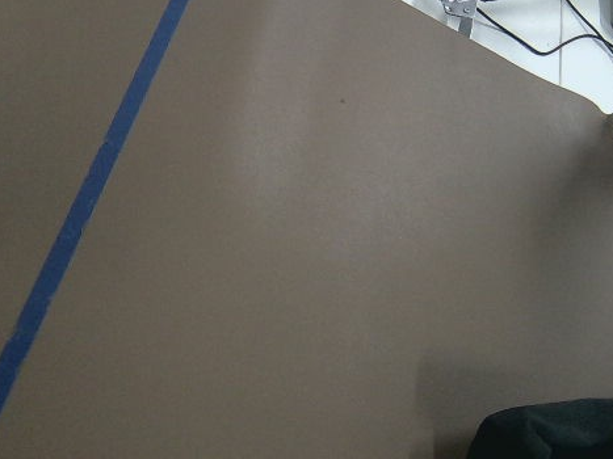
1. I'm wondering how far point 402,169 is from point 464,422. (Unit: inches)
around 7 in
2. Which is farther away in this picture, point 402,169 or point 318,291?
point 402,169
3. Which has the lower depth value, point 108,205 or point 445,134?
point 108,205
